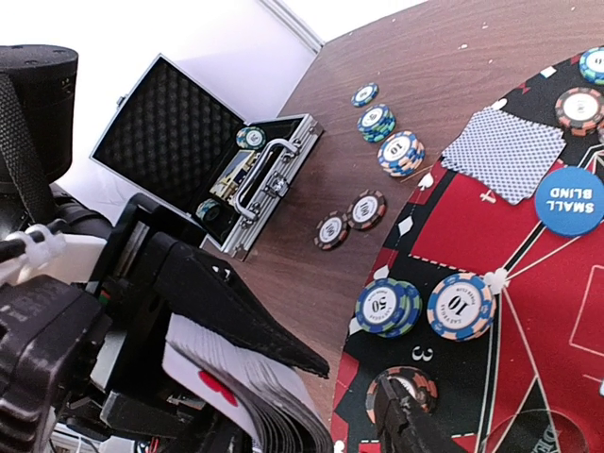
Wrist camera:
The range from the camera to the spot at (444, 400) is 0.15 metres.
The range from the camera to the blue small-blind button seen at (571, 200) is 0.15 metres.
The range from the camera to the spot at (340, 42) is 0.56 metres.
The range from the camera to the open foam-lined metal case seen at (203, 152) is 0.53 metres.
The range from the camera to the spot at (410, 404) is 0.07 metres.
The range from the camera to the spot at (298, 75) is 0.66 metres.
